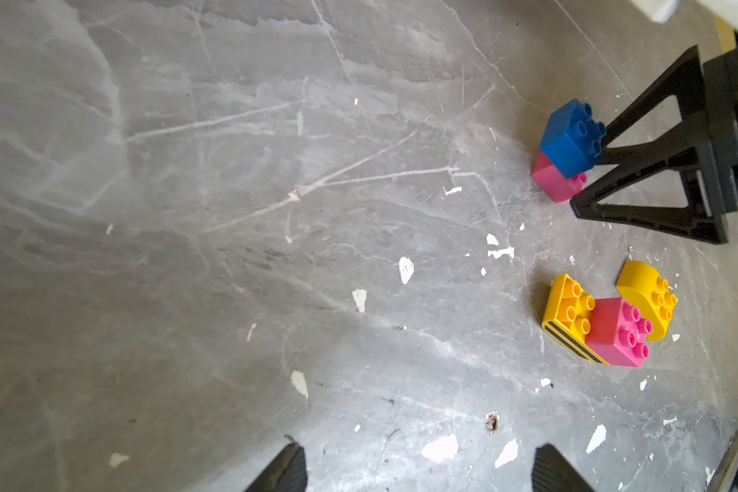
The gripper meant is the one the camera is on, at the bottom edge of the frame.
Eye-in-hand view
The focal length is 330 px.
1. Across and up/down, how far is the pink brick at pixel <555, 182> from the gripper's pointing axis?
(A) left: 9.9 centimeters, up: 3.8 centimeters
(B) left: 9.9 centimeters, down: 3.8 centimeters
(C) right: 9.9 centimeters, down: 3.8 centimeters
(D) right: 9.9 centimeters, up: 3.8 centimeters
D
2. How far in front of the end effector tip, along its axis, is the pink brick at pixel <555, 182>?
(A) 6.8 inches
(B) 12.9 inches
A
